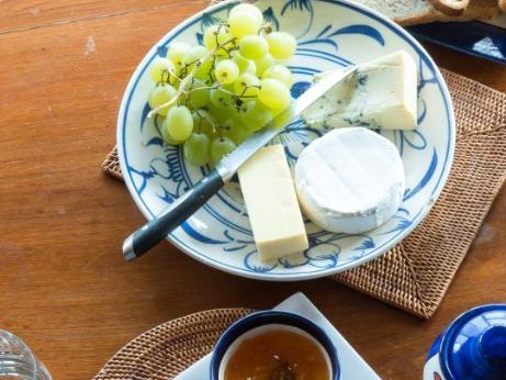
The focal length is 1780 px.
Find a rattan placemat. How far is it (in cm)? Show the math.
Location: (456, 203)
Edges: (430, 313), (442, 73)
Apparent size = √((442 − 430)² + (313 − 73)²) = 240 px
True size ≈ 18.2 cm
Distance = focal length × true size ÷ apparent size = 1780 × 18.2 ÷ 240 = 135.0 cm
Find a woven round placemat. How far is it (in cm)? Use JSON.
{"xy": [147, 378], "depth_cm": 128.5}
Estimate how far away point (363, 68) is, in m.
1.335
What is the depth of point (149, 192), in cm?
131.2
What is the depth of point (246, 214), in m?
1.310
